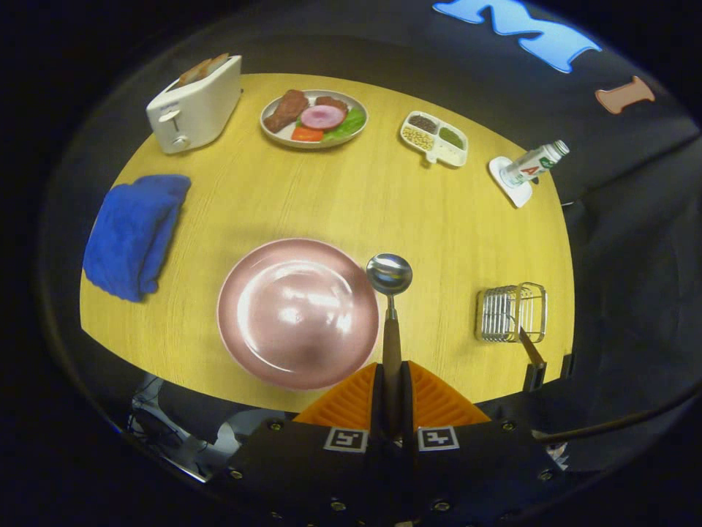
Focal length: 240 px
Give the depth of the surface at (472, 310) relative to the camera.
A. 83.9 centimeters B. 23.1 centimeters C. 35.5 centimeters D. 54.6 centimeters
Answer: C
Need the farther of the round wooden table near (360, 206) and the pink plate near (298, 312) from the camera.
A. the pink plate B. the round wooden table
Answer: B
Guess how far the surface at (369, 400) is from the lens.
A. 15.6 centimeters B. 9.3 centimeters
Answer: B
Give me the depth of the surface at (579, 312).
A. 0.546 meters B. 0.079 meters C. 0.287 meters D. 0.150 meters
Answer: A
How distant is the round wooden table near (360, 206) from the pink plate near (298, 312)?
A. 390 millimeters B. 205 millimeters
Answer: B
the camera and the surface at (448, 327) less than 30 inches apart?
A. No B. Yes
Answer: B
